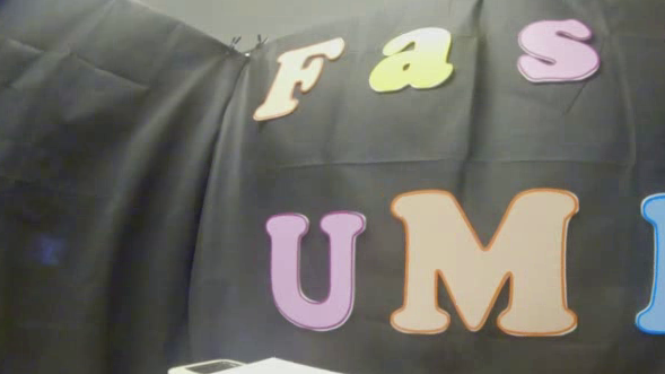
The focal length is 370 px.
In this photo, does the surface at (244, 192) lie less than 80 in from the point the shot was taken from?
yes

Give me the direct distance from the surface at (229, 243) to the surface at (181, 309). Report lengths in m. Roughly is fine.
0.32 m

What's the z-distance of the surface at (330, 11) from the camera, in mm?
1186 mm

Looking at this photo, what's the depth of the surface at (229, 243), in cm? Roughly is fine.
101 cm

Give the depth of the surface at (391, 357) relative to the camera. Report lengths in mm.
652 mm

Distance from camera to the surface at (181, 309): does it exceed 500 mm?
yes

